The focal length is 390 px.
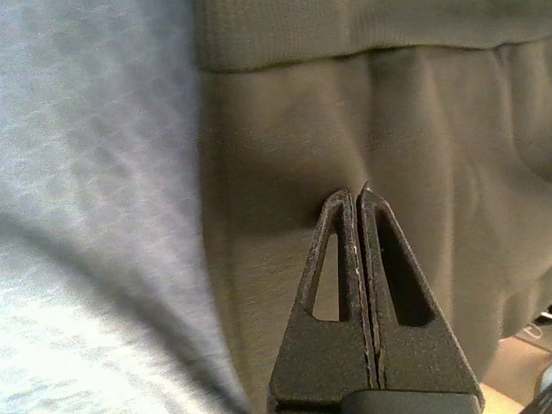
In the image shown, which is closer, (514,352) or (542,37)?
(542,37)

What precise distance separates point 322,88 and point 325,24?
19 millimetres

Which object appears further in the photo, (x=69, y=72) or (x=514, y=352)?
(x=514, y=352)

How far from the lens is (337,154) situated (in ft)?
0.421

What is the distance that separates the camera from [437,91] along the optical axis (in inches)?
6.38

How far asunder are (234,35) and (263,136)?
0.092 ft

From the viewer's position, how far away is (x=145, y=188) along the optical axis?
12.8 cm

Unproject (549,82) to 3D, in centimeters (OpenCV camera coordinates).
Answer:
(15.9, -7.3, 21.4)

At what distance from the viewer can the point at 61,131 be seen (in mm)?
113

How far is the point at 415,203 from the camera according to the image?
5.83 inches

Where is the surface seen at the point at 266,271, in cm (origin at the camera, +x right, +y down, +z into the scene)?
(-0.3, 2.1, 13.1)

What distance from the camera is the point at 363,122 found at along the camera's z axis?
0.142 meters

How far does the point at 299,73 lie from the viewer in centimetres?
12.3

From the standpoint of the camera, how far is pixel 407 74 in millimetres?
146

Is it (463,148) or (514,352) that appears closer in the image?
(463,148)

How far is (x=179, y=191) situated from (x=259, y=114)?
3.9 cm

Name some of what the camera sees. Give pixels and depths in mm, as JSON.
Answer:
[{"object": "bed", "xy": [55, 175], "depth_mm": 113}]

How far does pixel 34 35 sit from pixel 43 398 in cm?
9.9
